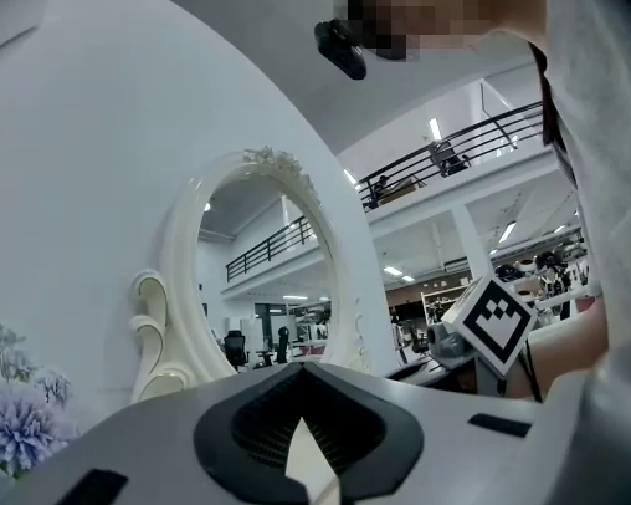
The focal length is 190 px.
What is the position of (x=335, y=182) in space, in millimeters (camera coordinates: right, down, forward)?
(115, -389, 1014)

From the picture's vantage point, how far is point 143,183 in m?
0.252

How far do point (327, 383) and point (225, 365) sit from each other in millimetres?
235

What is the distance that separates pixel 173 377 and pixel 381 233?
3.332 m

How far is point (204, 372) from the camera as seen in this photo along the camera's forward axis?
20.3 centimetres

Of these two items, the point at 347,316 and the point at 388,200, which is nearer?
the point at 347,316

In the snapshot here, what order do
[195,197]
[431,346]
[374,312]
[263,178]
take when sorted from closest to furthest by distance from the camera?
[431,346] → [195,197] → [263,178] → [374,312]

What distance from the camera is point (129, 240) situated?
0.213 metres

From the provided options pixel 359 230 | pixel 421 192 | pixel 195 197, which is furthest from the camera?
pixel 421 192

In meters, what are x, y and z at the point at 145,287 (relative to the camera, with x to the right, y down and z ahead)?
(-0.220, 0.042, 0.186)

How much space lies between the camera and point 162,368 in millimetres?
168

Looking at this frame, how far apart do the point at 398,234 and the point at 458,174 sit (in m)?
1.393

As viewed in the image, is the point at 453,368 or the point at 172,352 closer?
the point at 453,368

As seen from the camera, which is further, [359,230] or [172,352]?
[359,230]

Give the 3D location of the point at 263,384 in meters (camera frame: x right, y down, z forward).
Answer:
(-0.022, 0.058, 0.068)

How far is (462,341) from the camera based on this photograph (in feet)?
0.436

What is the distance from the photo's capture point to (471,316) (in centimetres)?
12.6

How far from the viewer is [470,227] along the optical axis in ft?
7.647

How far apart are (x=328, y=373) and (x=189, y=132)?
1.799 feet

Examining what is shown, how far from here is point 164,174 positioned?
11.35 inches

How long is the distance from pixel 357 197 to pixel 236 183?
1070 mm

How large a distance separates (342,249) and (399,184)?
3.347 metres

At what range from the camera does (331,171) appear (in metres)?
1.041
